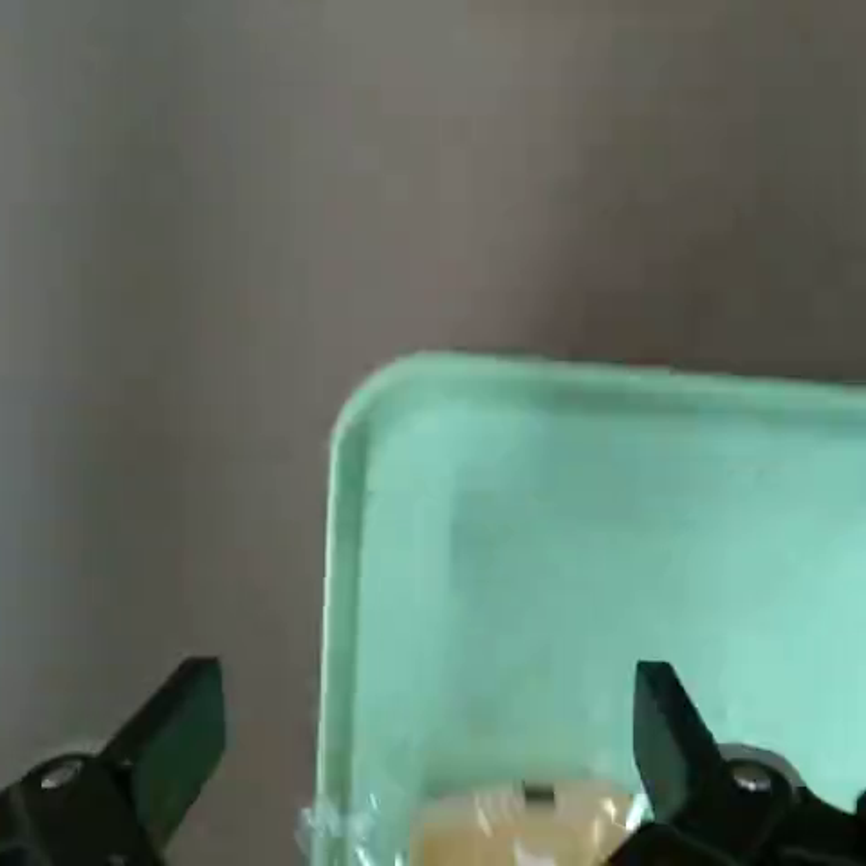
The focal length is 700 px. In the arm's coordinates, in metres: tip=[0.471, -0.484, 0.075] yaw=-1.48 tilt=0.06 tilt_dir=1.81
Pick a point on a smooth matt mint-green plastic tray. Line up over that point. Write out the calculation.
Smooth matt mint-green plastic tray: pixel (821, 549)
Where the gripper would land: (462, 566)
Error right in the image ≈ 0.115 m
Error up in the image ≈ 0.007 m
Image right, in the arm's axes = (cos(yaw), sin(yaw)) = (cos(-1.48), sin(-1.48)) = (0.091, -0.996)
Image up, in the arm's axes = (-sin(yaw), cos(yaw)) = (0.996, 0.091)
Move = error right · image right + error up · image up = 0.115 · (0.091, -0.996) + 0.007 · (0.996, 0.091) = (0.017, -0.114) m
Target = tip + move = (0.471, -0.484) + (0.017, -0.114) = (0.488, -0.598) m
Length of the move = √(0.017² + (-0.114)²) = 0.115 m
Already lined up (within 0.02 m)? 0.115 ≥ 0.02, so no
